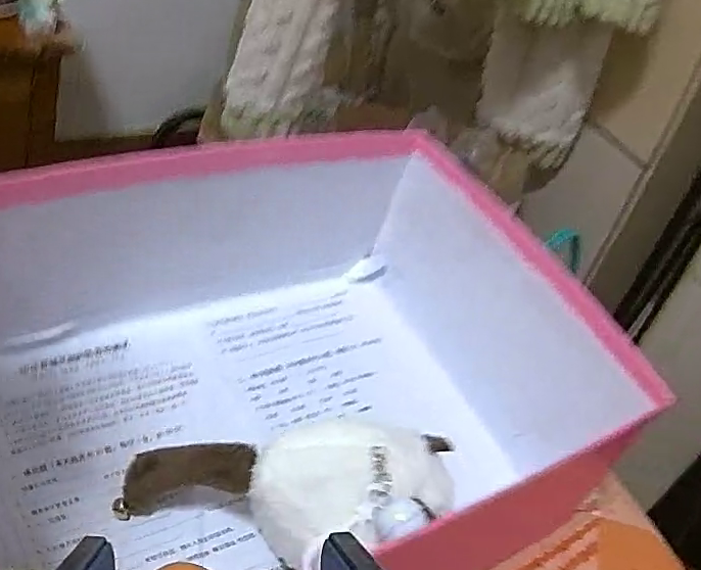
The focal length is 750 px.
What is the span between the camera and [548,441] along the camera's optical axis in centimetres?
38.3

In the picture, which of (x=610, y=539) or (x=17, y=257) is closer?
(x=17, y=257)

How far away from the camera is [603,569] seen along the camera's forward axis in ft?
1.244

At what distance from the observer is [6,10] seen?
100.2 cm

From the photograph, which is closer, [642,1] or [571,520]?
[571,520]

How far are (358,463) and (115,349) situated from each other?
0.520ft

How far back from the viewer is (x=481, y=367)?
417mm

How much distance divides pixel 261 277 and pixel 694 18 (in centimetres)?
90.7

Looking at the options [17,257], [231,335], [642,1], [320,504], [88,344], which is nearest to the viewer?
[320,504]

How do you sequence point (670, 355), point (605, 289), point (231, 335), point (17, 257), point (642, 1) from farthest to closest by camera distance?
point (605, 289) → point (670, 355) → point (642, 1) → point (231, 335) → point (17, 257)

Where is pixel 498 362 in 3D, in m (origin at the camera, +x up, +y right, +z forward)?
(-0.040, 0.080, 0.406)

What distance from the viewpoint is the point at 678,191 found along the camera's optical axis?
1.192 meters

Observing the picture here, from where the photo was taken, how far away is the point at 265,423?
0.379m

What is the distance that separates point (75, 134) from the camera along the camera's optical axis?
1.541 metres

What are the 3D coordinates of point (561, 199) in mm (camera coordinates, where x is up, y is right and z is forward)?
(153, 370, 1296)

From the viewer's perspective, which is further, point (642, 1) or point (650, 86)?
point (650, 86)

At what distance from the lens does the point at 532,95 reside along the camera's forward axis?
1.171 meters

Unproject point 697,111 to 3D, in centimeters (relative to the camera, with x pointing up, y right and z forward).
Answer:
(27.7, 54.4, 108.1)

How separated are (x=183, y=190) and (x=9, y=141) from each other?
83.7 cm

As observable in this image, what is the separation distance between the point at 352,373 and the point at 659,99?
2.967ft

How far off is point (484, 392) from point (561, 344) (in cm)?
6.5

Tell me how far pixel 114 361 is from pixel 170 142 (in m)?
1.341

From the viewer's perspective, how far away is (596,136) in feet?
3.983
